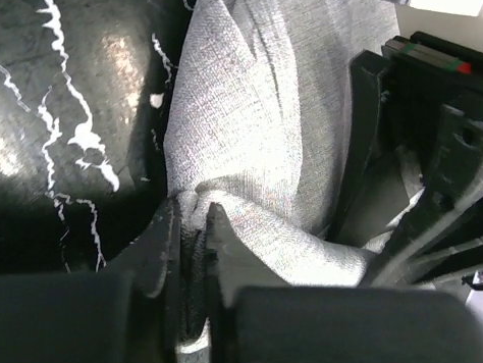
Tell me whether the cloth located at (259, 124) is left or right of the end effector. right
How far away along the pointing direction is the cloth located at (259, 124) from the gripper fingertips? ~1.1 inches
